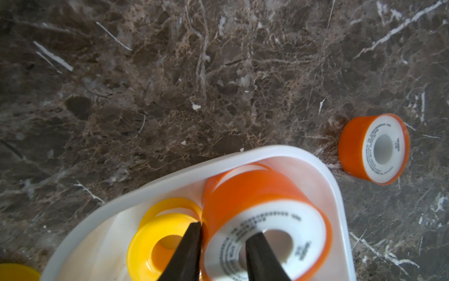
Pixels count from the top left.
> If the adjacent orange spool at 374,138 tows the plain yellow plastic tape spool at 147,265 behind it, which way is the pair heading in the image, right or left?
right
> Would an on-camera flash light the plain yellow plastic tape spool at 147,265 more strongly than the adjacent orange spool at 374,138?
yes
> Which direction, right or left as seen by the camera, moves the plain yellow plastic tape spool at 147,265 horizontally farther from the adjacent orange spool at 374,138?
left
